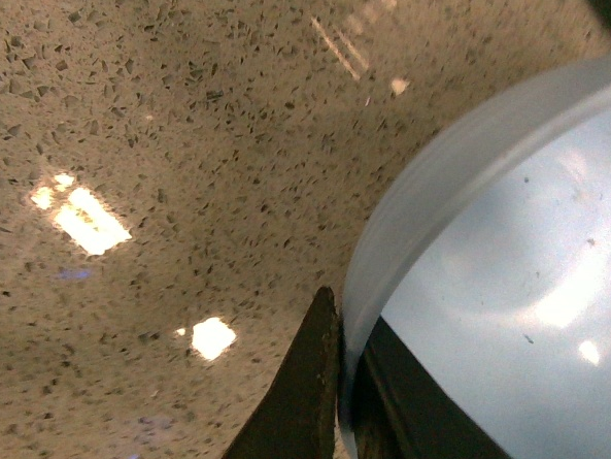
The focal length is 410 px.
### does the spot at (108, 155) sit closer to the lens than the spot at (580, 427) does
Yes.

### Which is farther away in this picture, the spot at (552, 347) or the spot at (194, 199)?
The spot at (552, 347).

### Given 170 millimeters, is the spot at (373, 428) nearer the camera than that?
Yes.

